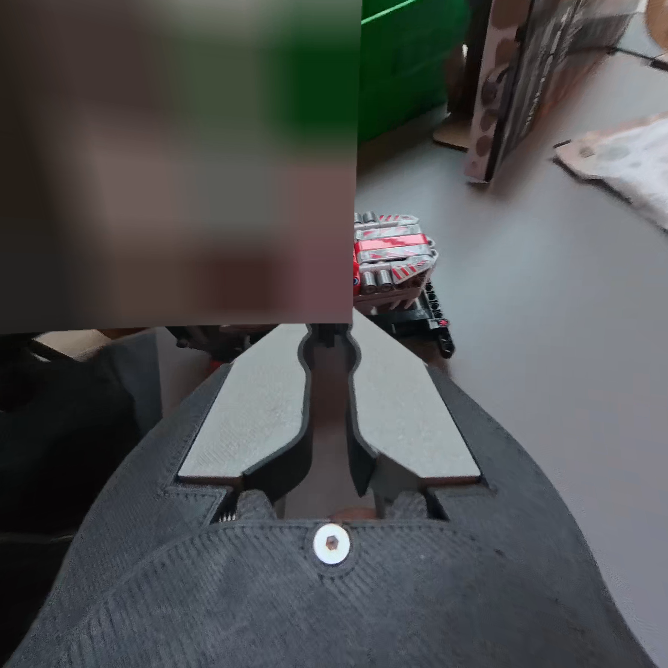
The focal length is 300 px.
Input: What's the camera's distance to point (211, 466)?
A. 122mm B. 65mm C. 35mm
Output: B. 65mm
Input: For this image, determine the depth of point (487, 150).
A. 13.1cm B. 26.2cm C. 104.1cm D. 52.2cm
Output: B. 26.2cm
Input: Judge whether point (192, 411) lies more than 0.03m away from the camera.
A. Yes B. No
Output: A. Yes
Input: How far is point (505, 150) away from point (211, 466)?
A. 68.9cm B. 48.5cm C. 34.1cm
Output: C. 34.1cm
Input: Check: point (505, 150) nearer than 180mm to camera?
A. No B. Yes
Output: A. No
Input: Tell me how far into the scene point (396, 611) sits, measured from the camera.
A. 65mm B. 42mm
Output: B. 42mm
